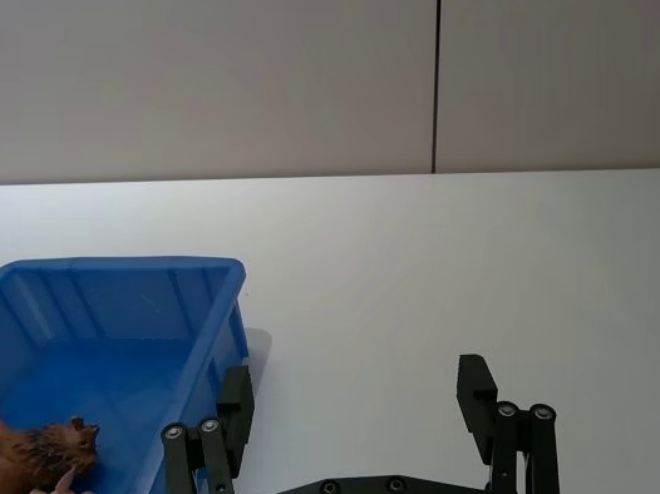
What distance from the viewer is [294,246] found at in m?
0.476

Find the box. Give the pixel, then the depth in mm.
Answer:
(106,267), 345 mm

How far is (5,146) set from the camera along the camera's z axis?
24.51 inches

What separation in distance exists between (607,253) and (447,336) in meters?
0.181

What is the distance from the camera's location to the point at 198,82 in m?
0.554

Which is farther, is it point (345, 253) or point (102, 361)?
point (345, 253)

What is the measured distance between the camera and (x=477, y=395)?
15.7 cm

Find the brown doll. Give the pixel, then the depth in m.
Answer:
(16, 475), 0.265 m

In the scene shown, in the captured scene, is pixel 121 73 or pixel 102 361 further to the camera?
pixel 121 73

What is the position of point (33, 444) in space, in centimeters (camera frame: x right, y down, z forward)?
(-16.3, 10.8, 27.1)

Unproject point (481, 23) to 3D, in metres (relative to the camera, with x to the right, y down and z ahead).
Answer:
(0.152, -0.225, 0.490)

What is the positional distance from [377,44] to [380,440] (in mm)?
394

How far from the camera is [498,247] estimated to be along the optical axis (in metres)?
0.447

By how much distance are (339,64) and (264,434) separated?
0.386 m

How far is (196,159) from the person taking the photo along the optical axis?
611 millimetres

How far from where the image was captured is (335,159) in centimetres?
59.3

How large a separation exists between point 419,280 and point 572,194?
0.222 meters

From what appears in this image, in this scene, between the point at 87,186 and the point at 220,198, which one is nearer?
the point at 220,198

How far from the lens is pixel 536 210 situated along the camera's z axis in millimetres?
495
